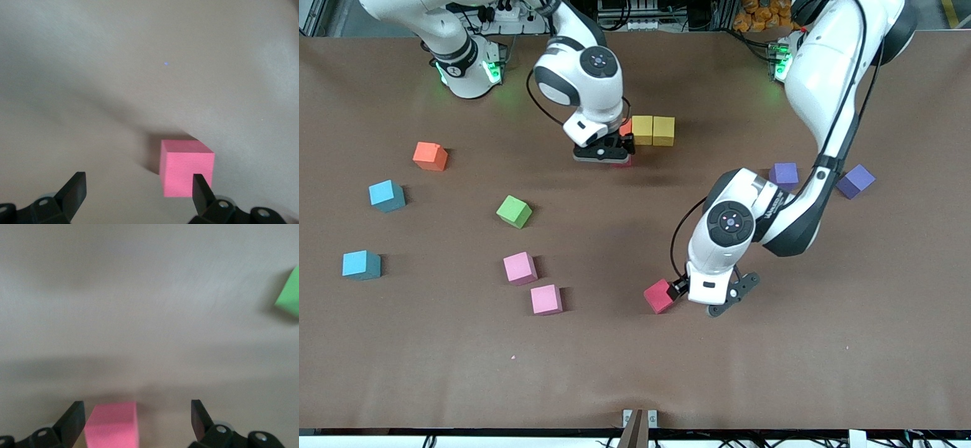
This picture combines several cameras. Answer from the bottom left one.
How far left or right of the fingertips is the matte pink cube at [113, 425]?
left 31mm
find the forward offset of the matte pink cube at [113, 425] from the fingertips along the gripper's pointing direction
37mm
